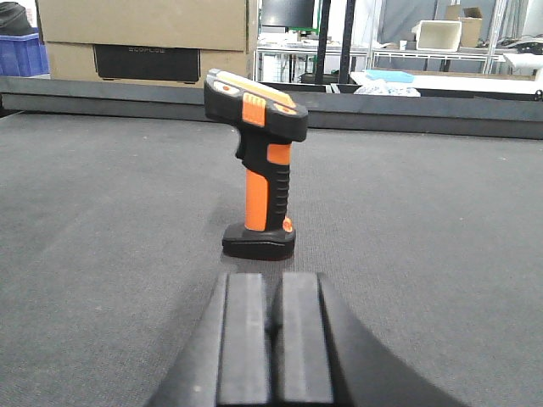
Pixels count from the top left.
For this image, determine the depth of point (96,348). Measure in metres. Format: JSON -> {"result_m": 0.318}
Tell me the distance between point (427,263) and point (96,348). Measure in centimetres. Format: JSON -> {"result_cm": 32.6}
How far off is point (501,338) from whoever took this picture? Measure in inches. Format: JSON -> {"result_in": 13.4}
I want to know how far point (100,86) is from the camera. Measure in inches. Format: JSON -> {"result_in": 39.6}
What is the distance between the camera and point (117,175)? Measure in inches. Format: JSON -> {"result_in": 26.0}
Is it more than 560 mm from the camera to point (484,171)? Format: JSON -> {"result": true}
